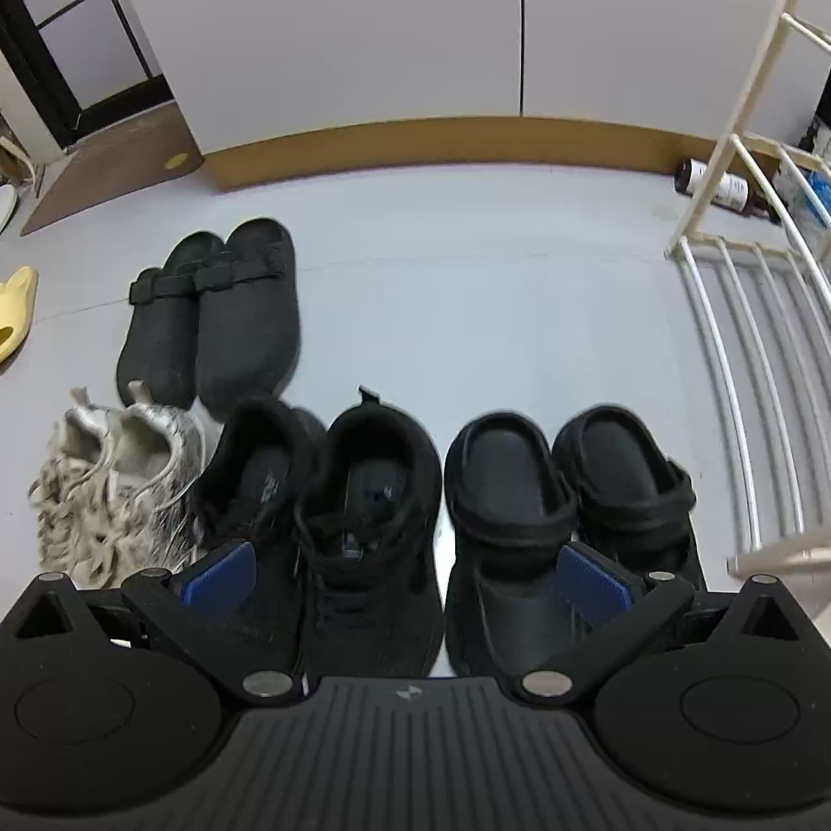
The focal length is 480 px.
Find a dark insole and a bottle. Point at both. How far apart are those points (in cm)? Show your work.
Dark insole: at (502, 468), depth ≈ 40.2 cm
Bottle: at (733, 194), depth ≈ 54.1 cm
Offset across the image ≈ 57.6 cm
Depth offset = 54.1 - 40.2 = 13.9 cm
Straight-line distance = √(offset across the image² + depth offset²) = √(57.6² + 13.9²) = 59.3 cm
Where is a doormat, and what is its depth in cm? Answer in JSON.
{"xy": [151, 148], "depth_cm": 82.8}
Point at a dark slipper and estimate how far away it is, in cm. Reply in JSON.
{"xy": [247, 356], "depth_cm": 47.1}
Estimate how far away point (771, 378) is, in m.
0.41
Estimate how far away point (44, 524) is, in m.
0.38
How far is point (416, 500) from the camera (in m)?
0.35
